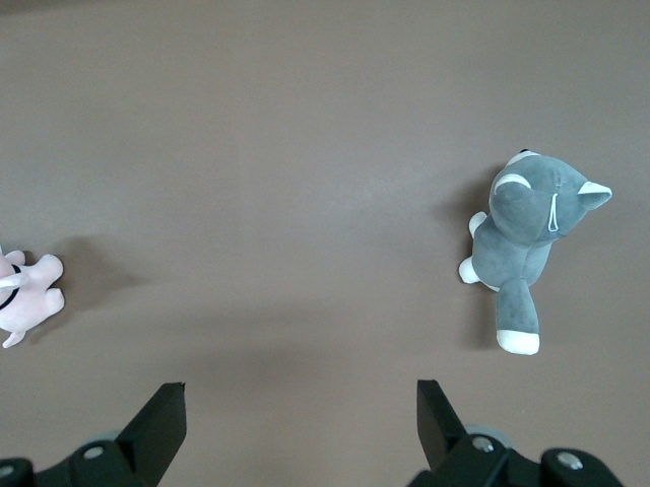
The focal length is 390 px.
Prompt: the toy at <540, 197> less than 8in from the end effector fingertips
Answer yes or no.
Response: no

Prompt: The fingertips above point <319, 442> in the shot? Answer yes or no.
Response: yes

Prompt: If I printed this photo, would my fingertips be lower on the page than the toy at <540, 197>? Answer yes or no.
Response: yes

